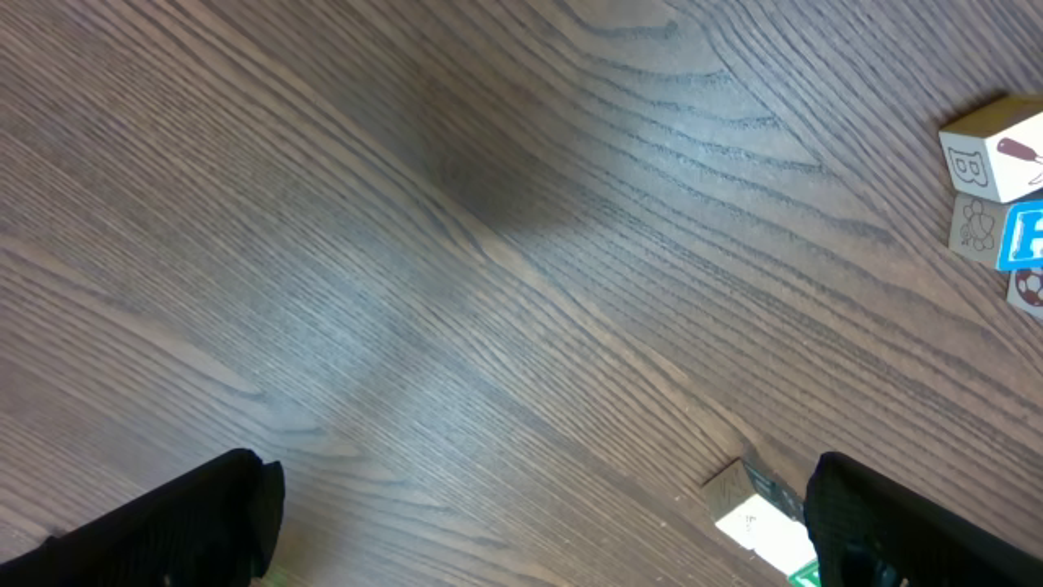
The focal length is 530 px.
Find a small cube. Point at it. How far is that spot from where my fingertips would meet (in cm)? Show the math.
Where the fingertips would meet: at (518, 482), depth ≈ 9.5 cm
Small cube: at (994, 139), depth ≈ 20.6 cm
Ahead = object depth - fingertip depth = 20.6 - 9.5 = 11.1 cm
Right of the fingertips ≈ 18.6 cm
Down from the fingertips ≈ -9.5 cm
Straight-line distance = √(ahead² + right² + down²) = √(11.1² + 18.6² + (-9.5)²) = 23.7 cm
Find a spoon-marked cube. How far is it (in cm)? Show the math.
Location: (998, 229)
Edges: (995, 268), (997, 202)
Size in the image = √((997 - 995)² + (268 - 202)²) = 66 px
Real size ≈ 2.8 cm
Distance from the camera = focal length × real size / size in the image = 530 × 2.8 / 66 = 22.5 cm
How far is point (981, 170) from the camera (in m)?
0.216
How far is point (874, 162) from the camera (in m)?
0.240
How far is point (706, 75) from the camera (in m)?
0.229
